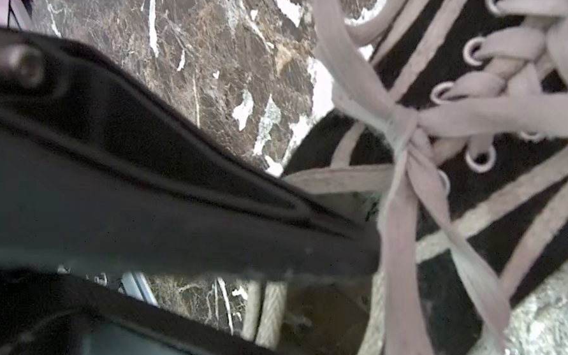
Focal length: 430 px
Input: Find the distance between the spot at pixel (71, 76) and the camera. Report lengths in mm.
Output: About 91 mm from the camera.
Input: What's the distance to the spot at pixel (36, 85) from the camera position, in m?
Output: Roughly 0.090 m from the viewpoint.
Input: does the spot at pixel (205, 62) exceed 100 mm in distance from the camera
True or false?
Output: True.
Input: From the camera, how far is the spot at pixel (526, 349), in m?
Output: 0.143 m from the camera.
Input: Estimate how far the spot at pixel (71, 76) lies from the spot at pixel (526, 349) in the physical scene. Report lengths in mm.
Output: approx 156 mm
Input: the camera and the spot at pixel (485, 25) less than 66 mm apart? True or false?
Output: False.
